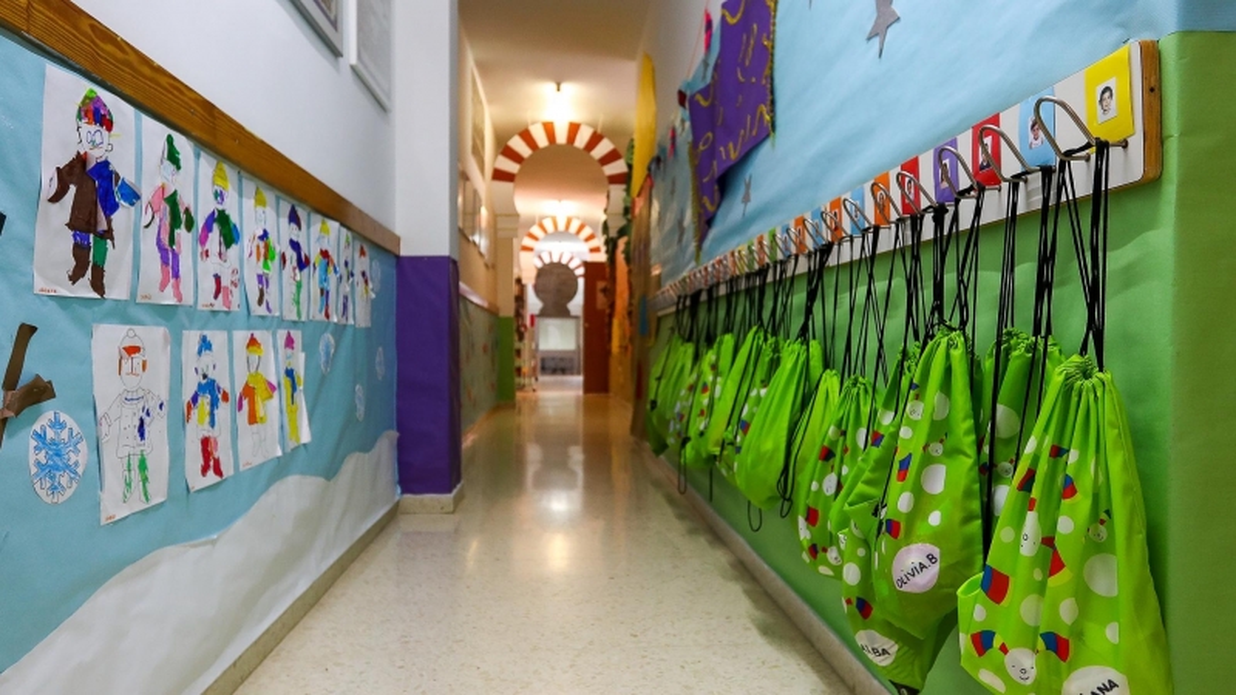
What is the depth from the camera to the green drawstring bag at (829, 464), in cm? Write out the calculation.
Edges: (852, 376), (814, 569)
True size parallel to the image plane ≈ 39.0 cm
Size in pixels = √((852 − 814)² + (569 − 376)²) = 197 px
Focal length ≈ 760 px
Depth = focal length × true size ÷ size in pixels = 760 × 39.0 ÷ 197 = 150.5 cm
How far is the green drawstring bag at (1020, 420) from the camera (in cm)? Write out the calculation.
Edges: (1062, 349), (993, 515)
True size parallel to the image plane ≈ 24.5 cm
Size in pixels = √((1062 − 993)² + (515 − 349)²) = 180 px
Depth = focal length × true size ÷ size in pixels = 760 × 24.5 ÷ 180 = 103.4 cm
